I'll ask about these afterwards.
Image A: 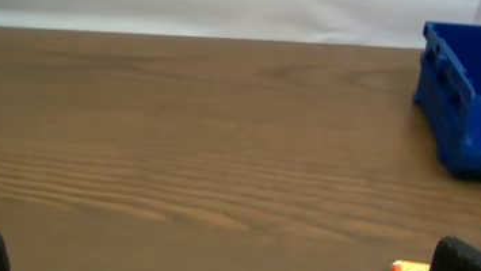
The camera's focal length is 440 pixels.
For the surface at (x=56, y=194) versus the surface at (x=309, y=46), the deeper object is the surface at (x=309, y=46).
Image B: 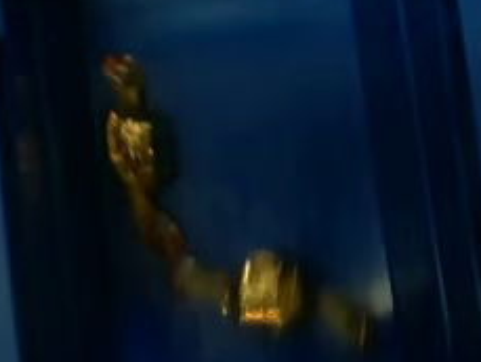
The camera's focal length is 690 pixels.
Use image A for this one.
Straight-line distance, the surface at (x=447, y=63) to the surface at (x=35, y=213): 368 mm.
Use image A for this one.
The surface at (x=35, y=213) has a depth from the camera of 339 mm.
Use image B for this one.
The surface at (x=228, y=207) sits 199 mm from the camera.
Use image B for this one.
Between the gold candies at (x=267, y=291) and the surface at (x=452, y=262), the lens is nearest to the surface at (x=452, y=262).
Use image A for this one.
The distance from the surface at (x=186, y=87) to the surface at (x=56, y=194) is 202 mm.
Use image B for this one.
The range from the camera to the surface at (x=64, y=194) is 159 mm.
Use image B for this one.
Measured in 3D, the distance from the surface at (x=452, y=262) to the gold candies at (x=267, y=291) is 59 mm.
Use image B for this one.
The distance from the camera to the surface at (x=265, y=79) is 204 mm.
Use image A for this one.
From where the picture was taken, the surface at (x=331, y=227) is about 339 mm away.
